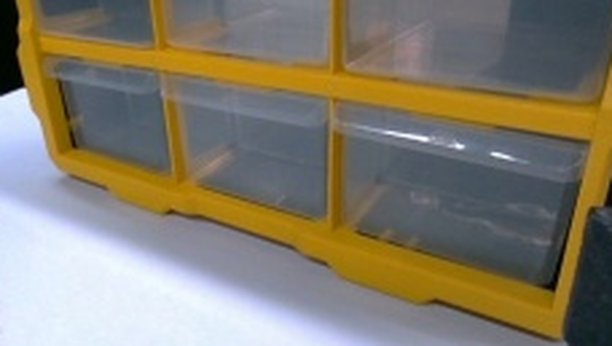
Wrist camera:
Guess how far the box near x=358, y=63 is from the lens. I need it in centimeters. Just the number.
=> 29.8
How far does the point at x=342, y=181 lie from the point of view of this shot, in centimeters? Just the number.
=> 33.4
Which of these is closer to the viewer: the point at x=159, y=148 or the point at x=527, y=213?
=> point at x=527, y=213
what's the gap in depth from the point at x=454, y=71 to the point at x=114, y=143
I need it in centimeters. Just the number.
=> 15.6
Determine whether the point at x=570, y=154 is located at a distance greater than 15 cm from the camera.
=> yes
